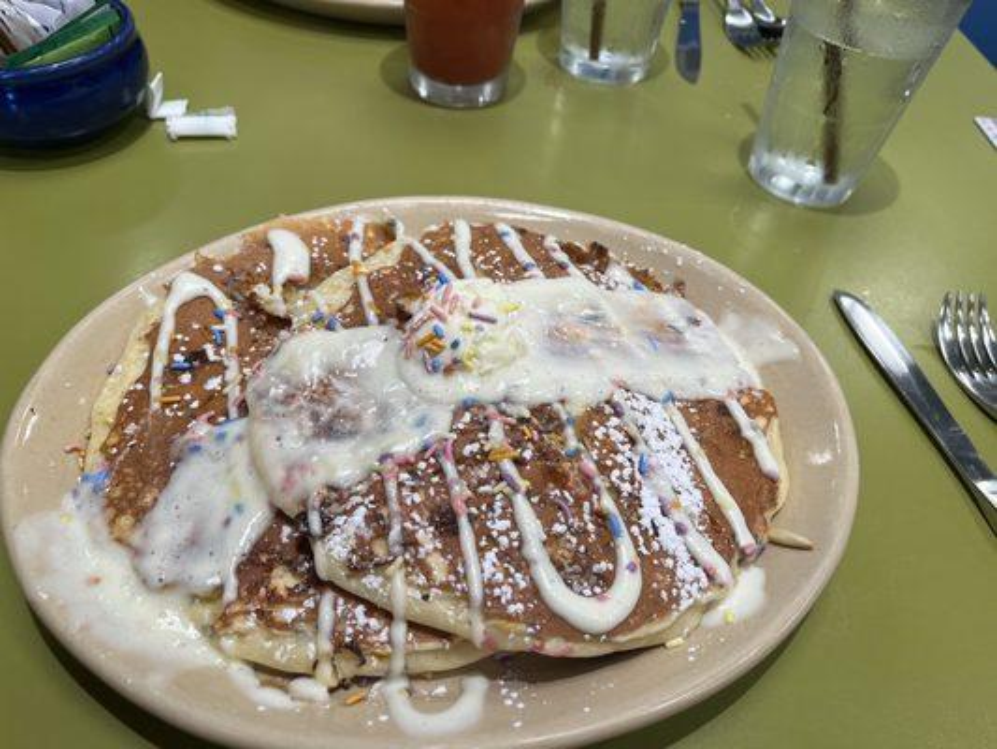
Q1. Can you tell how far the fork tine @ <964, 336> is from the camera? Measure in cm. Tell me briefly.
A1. Looking through the camera, the fork tine @ <964, 336> is about 49.6 centimeters away.

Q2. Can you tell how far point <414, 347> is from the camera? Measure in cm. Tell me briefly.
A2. Looking through the camera, point <414, 347> is about 39.1 centimeters away.

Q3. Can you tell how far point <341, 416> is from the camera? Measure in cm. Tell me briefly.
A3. Looking through the camera, point <341, 416> is about 38.1 centimeters away.

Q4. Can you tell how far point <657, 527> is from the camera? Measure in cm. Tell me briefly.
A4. Looking through the camera, point <657, 527> is about 37.8 centimeters away.

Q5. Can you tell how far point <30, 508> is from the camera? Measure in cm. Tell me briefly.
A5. Looking through the camera, point <30, 508> is about 37.0 centimeters away.

